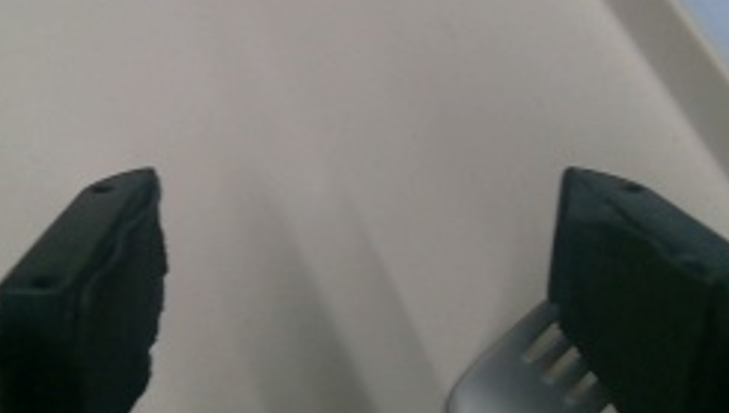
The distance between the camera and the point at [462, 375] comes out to 14.6 centimeters.
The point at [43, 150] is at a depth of 15.2 centimeters.
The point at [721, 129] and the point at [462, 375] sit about 8.4 centimeters from each other.
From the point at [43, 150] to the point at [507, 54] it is 12.0 centimeters.
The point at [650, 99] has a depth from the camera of 16.8 centimeters.
